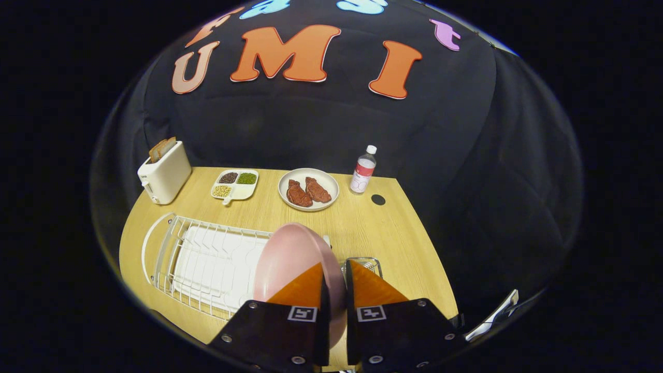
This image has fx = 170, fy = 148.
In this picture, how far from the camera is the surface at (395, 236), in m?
The depth is 0.450 meters.
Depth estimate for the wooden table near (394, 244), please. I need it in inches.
Somewhere near 16.9 inches.
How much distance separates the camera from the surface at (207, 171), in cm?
That's 49.1 centimeters.
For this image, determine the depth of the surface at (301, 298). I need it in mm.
The depth is 80 millimeters.
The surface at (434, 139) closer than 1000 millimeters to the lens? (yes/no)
yes
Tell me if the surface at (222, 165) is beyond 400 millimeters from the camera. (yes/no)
yes
